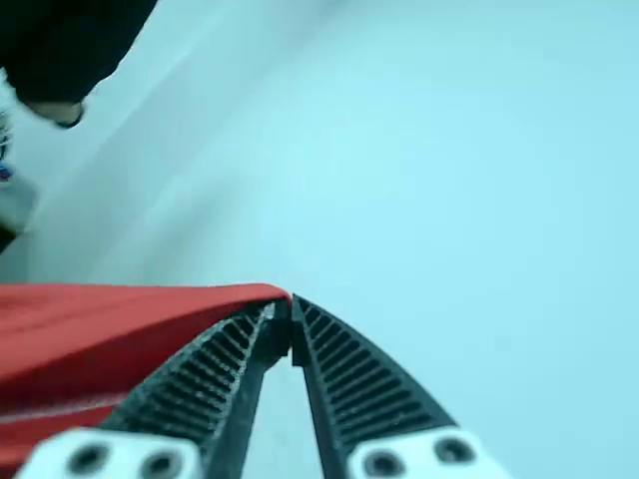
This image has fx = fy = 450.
As for the spot at pixel x=575, y=34 and the spot at pixel x=514, y=361, the farther away is the spot at pixel x=575, y=34.
From the lens, the spot at pixel x=528, y=82 is about 59cm away.
The real-world distance between the spot at pixel x=575, y=34 and the spot at pixel x=547, y=139 is approximately 19cm.
